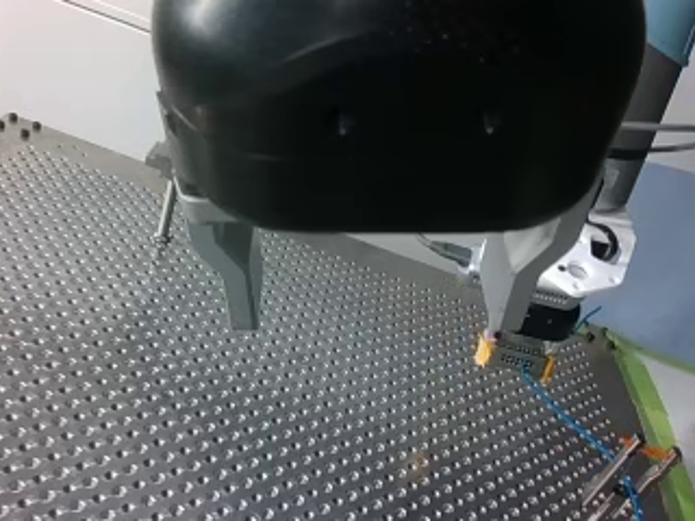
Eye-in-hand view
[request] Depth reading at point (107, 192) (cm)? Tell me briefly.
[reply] 74.4 cm.
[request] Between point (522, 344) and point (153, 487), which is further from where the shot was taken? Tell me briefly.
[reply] Probably point (522, 344).
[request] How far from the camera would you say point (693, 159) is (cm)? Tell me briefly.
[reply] The camera is 144.1 cm from point (693, 159).
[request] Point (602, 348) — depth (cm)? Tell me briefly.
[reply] Close to 84.5 cm.
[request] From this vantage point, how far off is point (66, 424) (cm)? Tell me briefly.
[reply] 46.4 cm, roughly.
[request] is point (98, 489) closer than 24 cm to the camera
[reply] no
